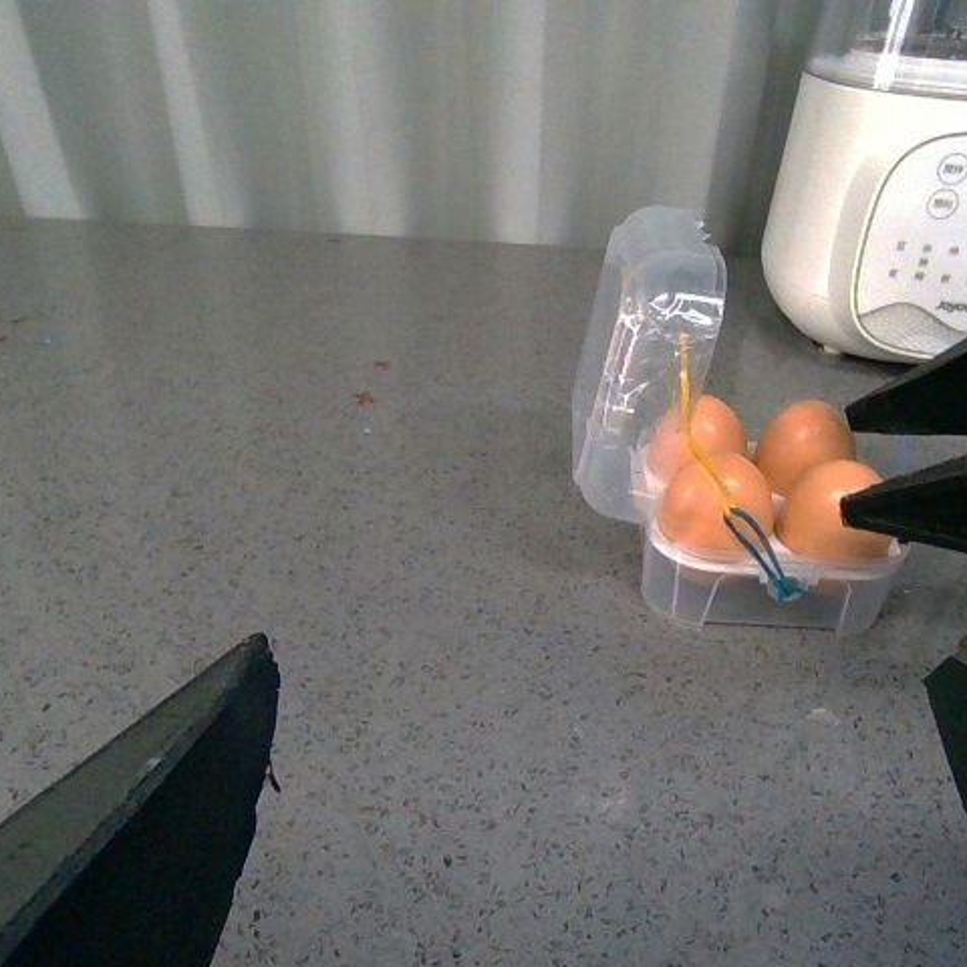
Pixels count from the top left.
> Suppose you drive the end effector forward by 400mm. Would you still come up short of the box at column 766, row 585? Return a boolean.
false
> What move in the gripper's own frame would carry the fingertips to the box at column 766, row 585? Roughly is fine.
right by 8cm / down by 11cm / forward by 16cm
